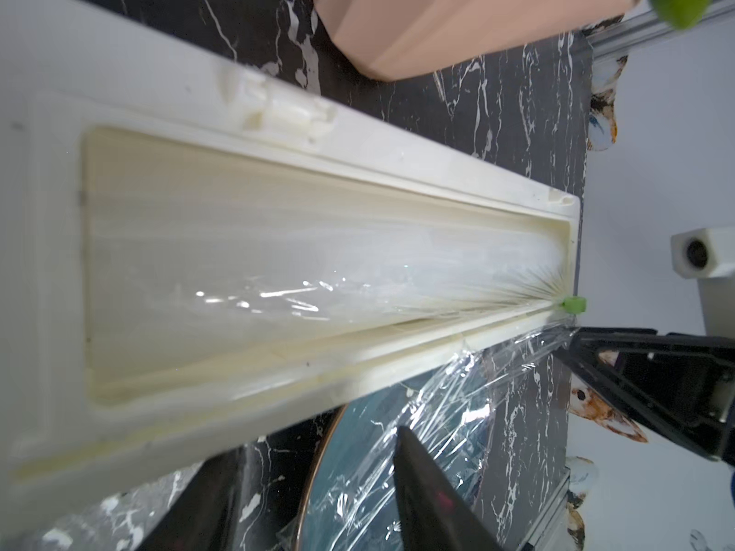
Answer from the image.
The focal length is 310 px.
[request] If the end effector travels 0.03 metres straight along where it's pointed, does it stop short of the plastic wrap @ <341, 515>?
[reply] yes
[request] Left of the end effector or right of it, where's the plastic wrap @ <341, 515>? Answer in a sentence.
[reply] In this image, the plastic wrap @ <341, 515> sits on the gripper's right.
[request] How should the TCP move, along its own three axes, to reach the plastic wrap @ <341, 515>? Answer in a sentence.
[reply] Using the gripper's own axes, the move from the fingertips to the plastic wrap @ <341, 515> is 0.013 metres to the right, 0.131 metres down and 0.046 metres forward.
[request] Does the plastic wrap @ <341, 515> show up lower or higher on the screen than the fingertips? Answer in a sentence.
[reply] The plastic wrap @ <341, 515> is lower in the image.
